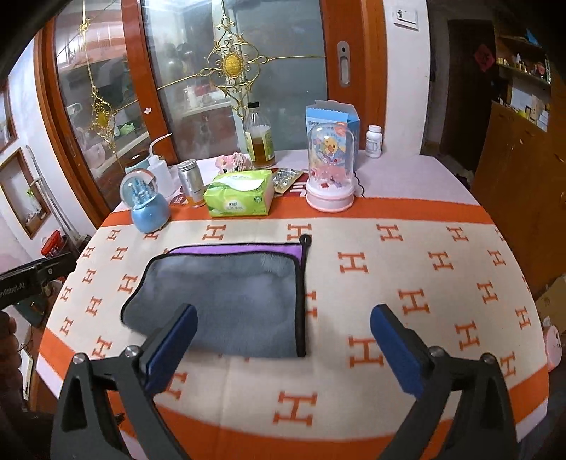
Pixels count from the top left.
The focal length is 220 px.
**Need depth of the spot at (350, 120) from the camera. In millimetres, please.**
Roughly 435 millimetres.

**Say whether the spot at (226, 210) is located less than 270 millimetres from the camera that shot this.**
No.

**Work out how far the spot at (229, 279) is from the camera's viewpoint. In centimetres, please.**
Roughly 33.2 centimetres.

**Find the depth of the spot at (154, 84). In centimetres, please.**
Roughly 52.5 centimetres.

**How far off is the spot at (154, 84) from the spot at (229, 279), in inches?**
Roughly 30.5 inches.

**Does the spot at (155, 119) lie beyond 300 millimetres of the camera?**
Yes.

